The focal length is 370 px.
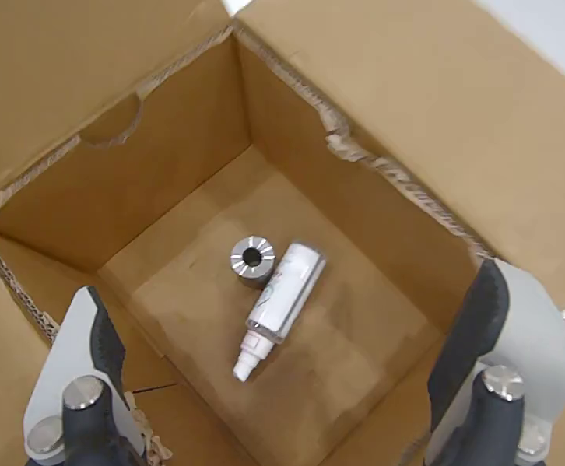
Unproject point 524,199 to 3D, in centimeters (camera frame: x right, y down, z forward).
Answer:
(15.3, -2.0, 23.0)

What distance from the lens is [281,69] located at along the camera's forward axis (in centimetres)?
27.6

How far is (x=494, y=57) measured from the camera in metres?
0.25

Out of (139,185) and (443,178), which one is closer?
(443,178)

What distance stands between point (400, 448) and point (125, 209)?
29.5 centimetres

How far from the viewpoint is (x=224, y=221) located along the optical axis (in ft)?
1.30

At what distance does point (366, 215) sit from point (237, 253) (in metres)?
0.12

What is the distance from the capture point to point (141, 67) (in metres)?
0.27

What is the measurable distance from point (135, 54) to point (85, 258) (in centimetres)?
19.3

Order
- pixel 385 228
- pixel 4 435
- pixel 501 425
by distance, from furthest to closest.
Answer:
pixel 385 228 > pixel 4 435 > pixel 501 425

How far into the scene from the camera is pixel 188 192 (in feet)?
1.32

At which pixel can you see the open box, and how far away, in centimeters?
(439, 95), 25.1 centimeters

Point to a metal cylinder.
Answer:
(250,259)

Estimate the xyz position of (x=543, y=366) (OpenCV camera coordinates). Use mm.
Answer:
(58, 30, 79)

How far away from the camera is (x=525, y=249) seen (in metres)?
0.22

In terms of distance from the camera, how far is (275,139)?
36.4cm

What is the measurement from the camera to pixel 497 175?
0.770 feet

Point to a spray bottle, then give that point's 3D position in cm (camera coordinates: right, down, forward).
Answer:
(282, 296), at (-0.1, 5.9, 33.5)

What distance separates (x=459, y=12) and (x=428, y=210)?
151mm

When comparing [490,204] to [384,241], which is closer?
[490,204]
